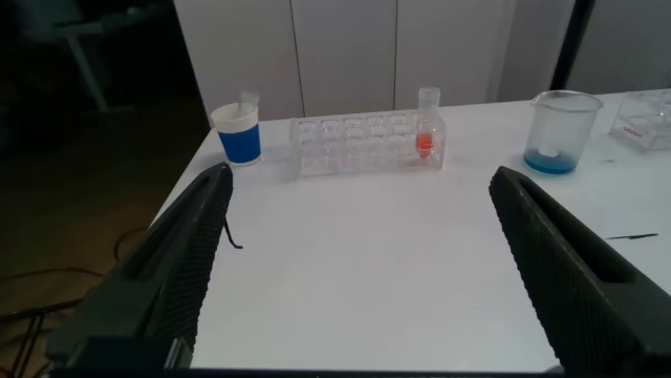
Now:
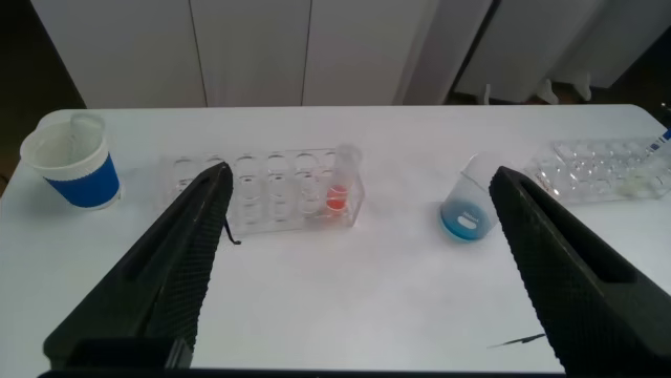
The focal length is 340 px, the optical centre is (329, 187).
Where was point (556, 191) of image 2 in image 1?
[652, 137]
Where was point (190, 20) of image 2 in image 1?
[300, 97]
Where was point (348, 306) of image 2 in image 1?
[441, 213]
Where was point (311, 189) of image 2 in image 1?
[402, 133]
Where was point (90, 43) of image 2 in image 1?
hidden
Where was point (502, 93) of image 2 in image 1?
hidden
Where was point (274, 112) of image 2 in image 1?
[369, 114]
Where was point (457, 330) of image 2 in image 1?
hidden
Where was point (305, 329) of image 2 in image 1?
[403, 225]
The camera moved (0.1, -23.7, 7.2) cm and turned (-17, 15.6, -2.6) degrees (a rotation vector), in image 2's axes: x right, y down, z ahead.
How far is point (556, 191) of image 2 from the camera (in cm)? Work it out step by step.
Match in image 1: (652, 137)
Lens distortion: small
Without the rotation = (652, 137) rotated by (17, -15.6, 2.6) degrees = (529, 58)
Parallax in y = 58 - 191 = -133 px
Pixels from centre = 58 - 187 = -129 px
Depth = (focal length * move down - pixels from centre * move ahead) / parallax = (340 * (-23.7) - (-129) * 7.2) / (-133) = (-8058 - (-928.8)) / (-133) = -7129.2 / (-133) = 53.6 cm
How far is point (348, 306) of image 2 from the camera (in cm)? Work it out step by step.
Match in image 1: (441, 213)
Lens distortion: small
Without the rotation = (441, 213) rotated by (17, -15.6, 2.6) degrees = (346, 114)
Parallax in y = 114 - 306 = -192 px
Pixels from centre = 114 - 187 = -73 px
Depth = (focal length * move down - pixels from centre * move ahead) / parallax = (340 * (-23.7) - (-73) * 7.2) / (-192) = (-8058 - (-525.6)) / (-192) = -7532.4 / (-192) = 39.2 cm
